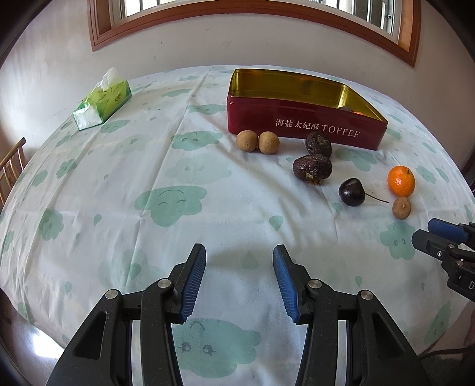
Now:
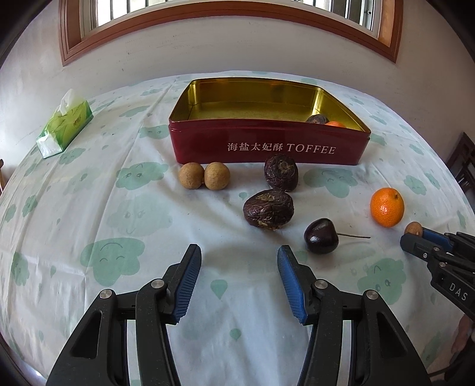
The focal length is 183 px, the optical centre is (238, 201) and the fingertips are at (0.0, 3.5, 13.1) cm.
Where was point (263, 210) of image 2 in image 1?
[311, 164]
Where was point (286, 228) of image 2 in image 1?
[324, 185]
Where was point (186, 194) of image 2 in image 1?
[242, 155]
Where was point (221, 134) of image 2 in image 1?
[269, 112]
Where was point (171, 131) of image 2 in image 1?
[229, 104]
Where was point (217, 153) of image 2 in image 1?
[266, 126]
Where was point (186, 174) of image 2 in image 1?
[244, 138]
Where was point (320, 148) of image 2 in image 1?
[347, 131]
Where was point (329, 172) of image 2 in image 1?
[354, 152]
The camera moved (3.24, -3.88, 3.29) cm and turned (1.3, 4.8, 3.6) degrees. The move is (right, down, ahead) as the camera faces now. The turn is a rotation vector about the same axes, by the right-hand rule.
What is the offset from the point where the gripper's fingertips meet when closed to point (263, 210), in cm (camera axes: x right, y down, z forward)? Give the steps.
In image 1: (311, 164)
Lens distortion: small
Corrected for the turn = (311, 164) rotated by (-1.3, -4.8, -3.6) degrees = (291, 165)
Disparity in y = 165 - 210 = -45 px
Pixels from centre = 165 - 201 = -36 px
Depth = (focal length · move down - pixels from centre · move ahead) / disparity = (183 · (-3.88) - (-36) · 3.29) / (-45) = (-710.04 - (-118.44)) / (-45) = -591.6 / (-45) = 13.1 cm
Right of the camera = (x - centre x) · depth / focal length = (263 - 238) · 13.1 / 183 = 1.8 cm
Down from the camera = (y - centre y) · depth / focal length = (210 - 201) · 13.1 / 183 = 0.6 cm
From the fingertips = (right, down, depth) - fingertips = (1.8, 0.6, 13.1) - (0.0, 3.5, 13.1) = (1.8, -2.9, 0.0) cm
If I closed now, would that point be between the fingertips? no
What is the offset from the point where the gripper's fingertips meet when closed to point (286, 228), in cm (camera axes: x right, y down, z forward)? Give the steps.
In image 1: (324, 185)
Lens distortion: small
Corrected for the turn = (324, 185) rotated by (-1.3, -4.8, -3.6) degrees = (305, 185)
Disparity in y = 185 - 228 = -43 px
Pixels from centre = 185 - 201 = -16 px
Depth = (focal length · move down - pixels from centre · move ahead) / disparity = (183 · (-3.88) - (-16) · 3.29) / (-43) = (-710.04 - (-52.64)) / (-43) = -657.4 / (-43) = 15.3 cm
Right of the camera ≈ 4.1 cm
Down from the camera ≈ 2.4 cm
From the fingertips = (right, down, depth) - fingertips = (4.1, 2.4, 15.3) - (0.0, 3.5, 13.1) = (4.1, -1.1, 2.2) cm
If I closed now, would that point be between the fingertips? no
